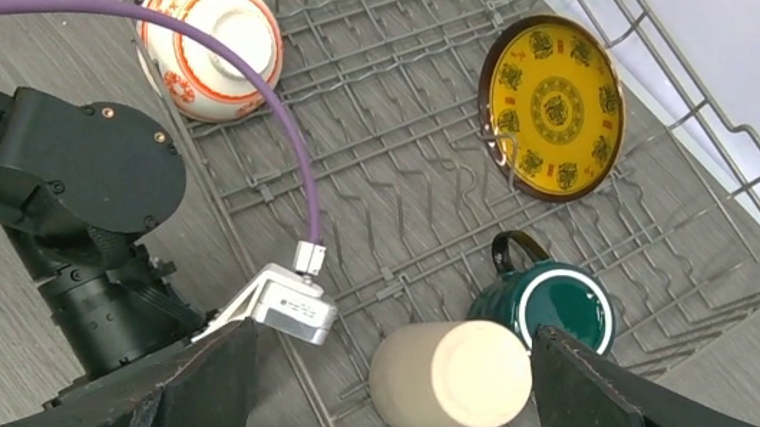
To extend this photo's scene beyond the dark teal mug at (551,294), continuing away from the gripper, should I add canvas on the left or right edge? right
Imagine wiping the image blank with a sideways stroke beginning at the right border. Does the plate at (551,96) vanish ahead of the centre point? yes
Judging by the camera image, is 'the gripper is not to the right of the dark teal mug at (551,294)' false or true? true
